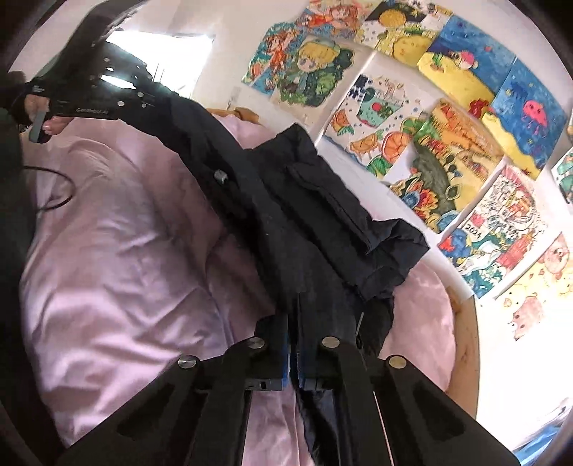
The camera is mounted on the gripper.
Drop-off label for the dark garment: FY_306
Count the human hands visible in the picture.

There is one hand visible, at the left edge.

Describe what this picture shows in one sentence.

A black gripper hangs over a bed with a pink sheet while a dark garment is held up by another black gripper at the upper left, with colourful cartoon pictures on the white wall behind.

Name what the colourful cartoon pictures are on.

The white wall

what depth is the point at (304, 222) at
I need it in inches.

17.3

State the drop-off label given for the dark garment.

FY_306

How far apart are pixel (285, 205) and pixel (469, 167) in real space, point to point, in inches?

21.7

